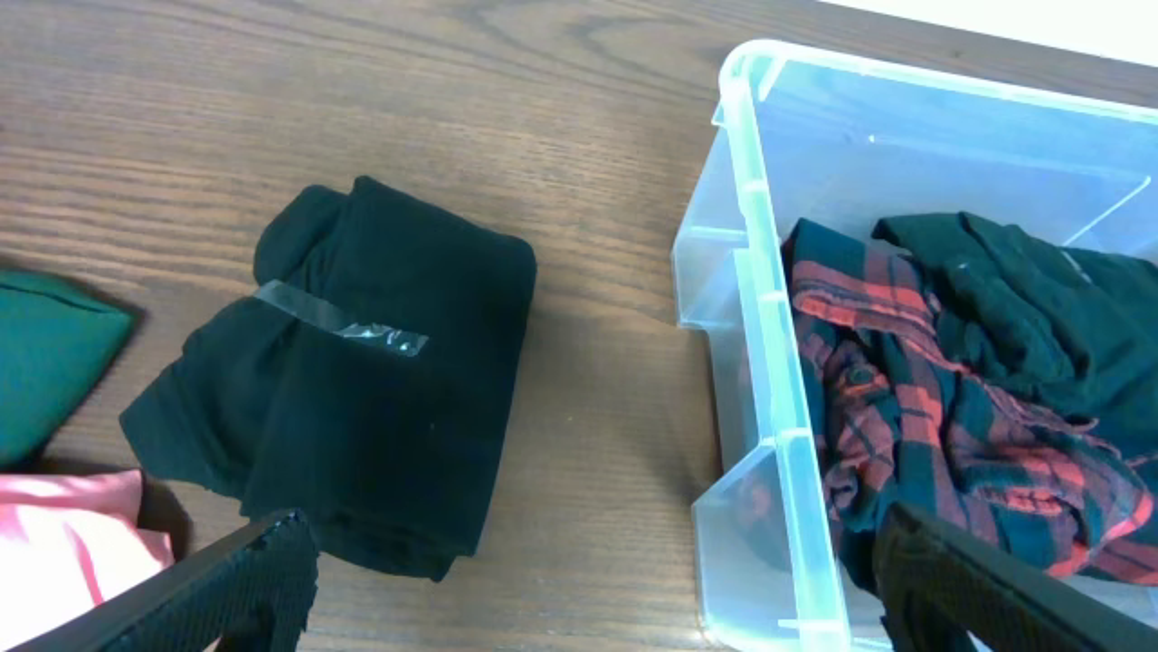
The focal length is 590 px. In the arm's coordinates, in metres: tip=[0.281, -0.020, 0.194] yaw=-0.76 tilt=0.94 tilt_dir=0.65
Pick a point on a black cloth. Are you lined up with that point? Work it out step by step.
Black cloth: pixel (339, 428)
Where the gripper would land if lowered straight down: (488, 593)
Offset right in the image ~ -0.070 m
Offset up in the image ~ 0.059 m
Image right, in the arm's axes = (cos(yaw), sin(yaw)) = (cos(-0.76), sin(-0.76)) = (0.725, -0.689)
Image up, in the arm's axes = (-sin(yaw), cos(yaw)) = (0.689, 0.725)
Move = offset right * image right + offset up * image up = -0.070 * (0.725, -0.689) + 0.059 * (0.689, 0.725) = (-0.010, 0.091) m
Goal = tip + move = (0.281, -0.020) + (-0.010, 0.091) = (0.271, 0.071) m
Distance to move = sqrt((-0.010)**2 + 0.091**2) = 0.092 m
Lined up (within 0.02 m)? 0.092 >= 0.02, so no
